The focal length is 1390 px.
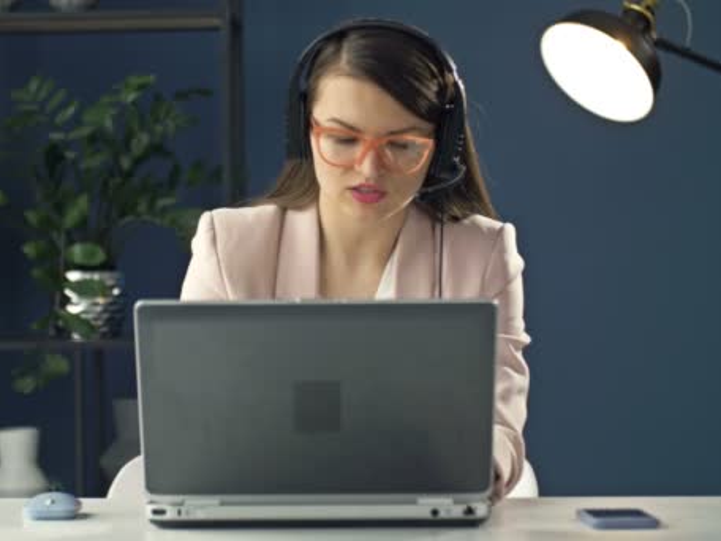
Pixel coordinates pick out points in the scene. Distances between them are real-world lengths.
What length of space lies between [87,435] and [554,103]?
1537 mm

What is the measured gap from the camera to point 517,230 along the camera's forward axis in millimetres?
3765

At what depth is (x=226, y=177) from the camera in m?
3.36

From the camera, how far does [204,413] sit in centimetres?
148

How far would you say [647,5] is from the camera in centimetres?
226

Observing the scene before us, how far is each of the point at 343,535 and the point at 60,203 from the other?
204cm

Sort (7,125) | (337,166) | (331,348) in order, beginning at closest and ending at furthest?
(331,348), (337,166), (7,125)

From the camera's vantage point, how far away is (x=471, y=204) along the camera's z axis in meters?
2.27

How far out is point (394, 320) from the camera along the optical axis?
1.47 metres

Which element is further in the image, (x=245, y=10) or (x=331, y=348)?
(x=245, y=10)

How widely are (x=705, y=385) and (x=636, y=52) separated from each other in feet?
6.01

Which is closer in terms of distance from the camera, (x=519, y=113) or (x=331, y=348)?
(x=331, y=348)

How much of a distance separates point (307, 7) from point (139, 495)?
2133mm

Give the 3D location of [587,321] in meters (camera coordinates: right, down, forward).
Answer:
(0.61, 0.14, 3.78)

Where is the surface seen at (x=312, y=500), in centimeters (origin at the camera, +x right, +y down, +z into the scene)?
(-5, 25, 152)

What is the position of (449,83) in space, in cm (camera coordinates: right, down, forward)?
(13, -28, 206)

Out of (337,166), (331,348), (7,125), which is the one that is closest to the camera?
(331,348)

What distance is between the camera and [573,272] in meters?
3.77

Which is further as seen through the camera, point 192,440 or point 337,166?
point 337,166

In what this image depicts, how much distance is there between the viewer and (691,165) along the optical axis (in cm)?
375

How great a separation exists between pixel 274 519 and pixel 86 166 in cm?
195

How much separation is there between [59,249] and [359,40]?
1552 mm

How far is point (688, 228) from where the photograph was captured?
3764 millimetres
